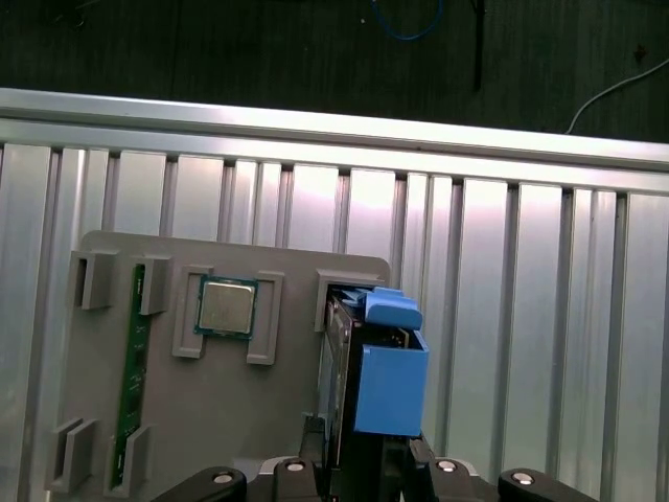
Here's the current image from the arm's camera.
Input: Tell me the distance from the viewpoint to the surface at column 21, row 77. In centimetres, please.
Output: 106.4 centimetres
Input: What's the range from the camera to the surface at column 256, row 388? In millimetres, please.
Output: 267 millimetres
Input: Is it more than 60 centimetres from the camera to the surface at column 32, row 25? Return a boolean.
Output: True
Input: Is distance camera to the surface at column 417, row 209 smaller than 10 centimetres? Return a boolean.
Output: False
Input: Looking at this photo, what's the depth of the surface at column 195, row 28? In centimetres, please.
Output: 108.4 centimetres
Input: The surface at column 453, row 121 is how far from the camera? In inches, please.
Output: 43.6 inches
